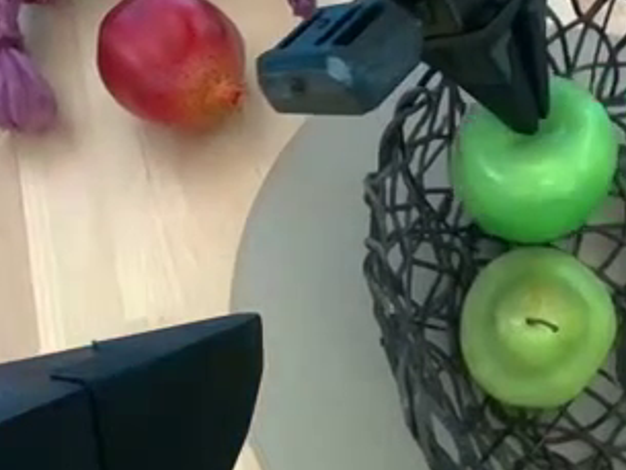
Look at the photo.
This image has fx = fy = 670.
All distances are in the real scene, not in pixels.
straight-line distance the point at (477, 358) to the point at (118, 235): 8.7 inches.
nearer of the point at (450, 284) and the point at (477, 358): The point at (477, 358).
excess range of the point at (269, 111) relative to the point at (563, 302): 5.6 inches.
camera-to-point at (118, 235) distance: 15.8 inches.
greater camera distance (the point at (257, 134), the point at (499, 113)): The point at (257, 134).
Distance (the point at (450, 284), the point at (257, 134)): 6.0 inches.
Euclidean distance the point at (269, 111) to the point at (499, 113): 7.3 inches.
